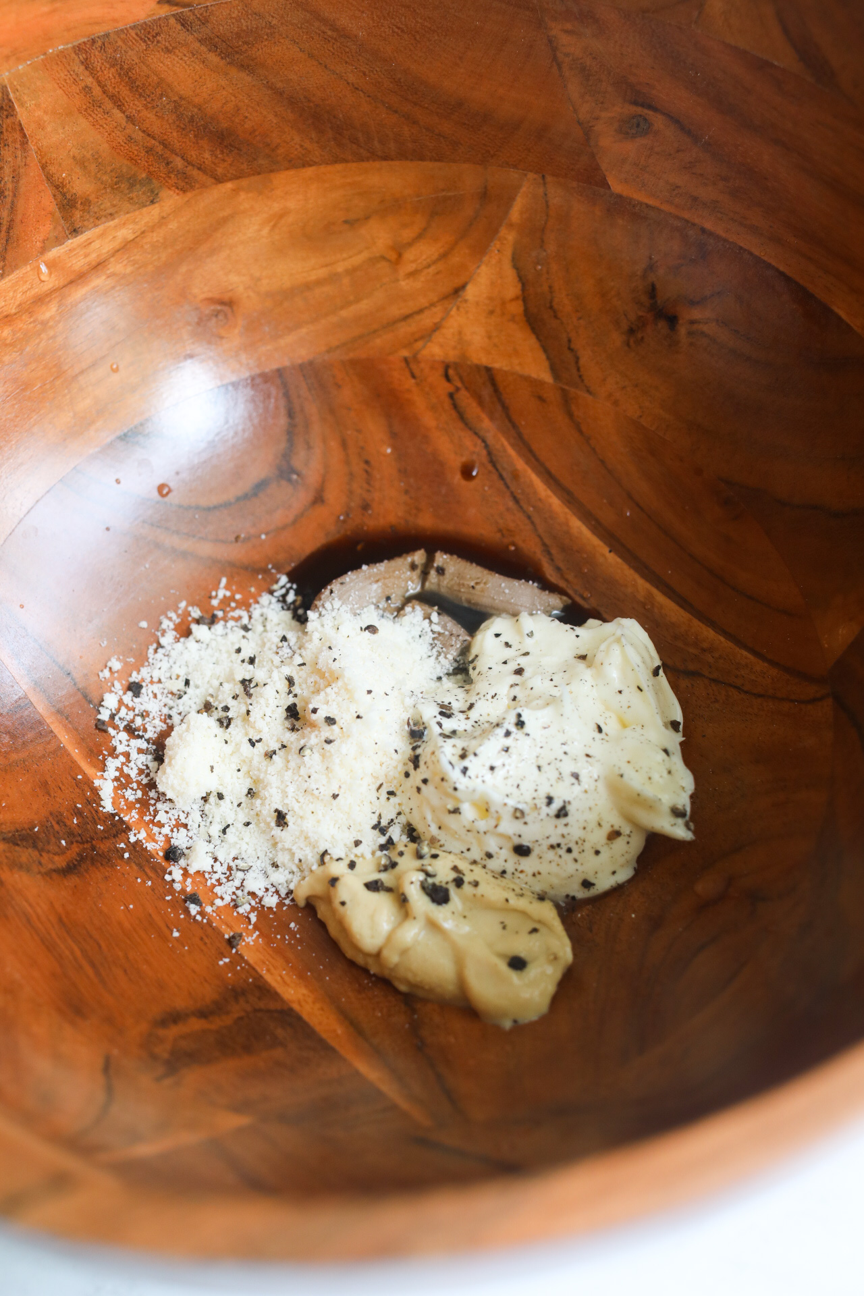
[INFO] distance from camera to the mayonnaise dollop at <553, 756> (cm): 23.4
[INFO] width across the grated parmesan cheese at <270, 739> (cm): 8.2
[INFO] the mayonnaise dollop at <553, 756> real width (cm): 6.2
